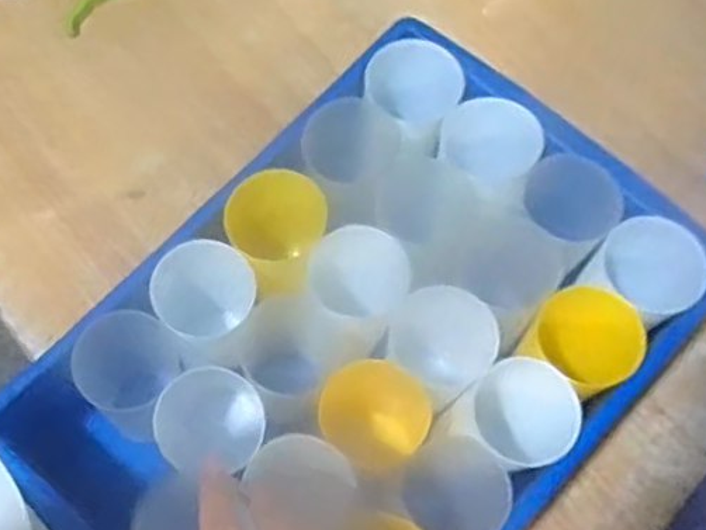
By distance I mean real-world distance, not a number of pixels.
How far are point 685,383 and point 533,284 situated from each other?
160mm

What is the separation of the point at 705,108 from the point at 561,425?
36.5cm

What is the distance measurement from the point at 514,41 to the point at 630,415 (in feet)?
1.075

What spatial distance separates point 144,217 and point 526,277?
0.286 meters

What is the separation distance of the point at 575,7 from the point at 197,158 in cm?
35.9

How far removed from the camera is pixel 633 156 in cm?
71.4

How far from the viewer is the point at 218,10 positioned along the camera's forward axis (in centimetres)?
72.5

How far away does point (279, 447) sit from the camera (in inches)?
18.18

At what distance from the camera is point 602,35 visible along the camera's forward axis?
0.778 metres

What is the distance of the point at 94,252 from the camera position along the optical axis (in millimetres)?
616

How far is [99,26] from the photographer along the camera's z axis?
700 millimetres

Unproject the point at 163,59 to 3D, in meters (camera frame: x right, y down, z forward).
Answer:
(-0.158, -0.166, 0.699)

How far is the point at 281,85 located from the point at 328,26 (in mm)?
68

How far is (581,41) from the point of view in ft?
2.527

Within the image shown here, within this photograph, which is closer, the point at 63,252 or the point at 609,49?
the point at 63,252

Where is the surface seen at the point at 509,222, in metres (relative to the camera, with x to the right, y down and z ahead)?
(0.098, -0.024, 0.567)

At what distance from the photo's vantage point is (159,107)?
678mm

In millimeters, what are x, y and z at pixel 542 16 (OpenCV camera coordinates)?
(155, -207, 779)

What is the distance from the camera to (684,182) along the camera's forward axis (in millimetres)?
704
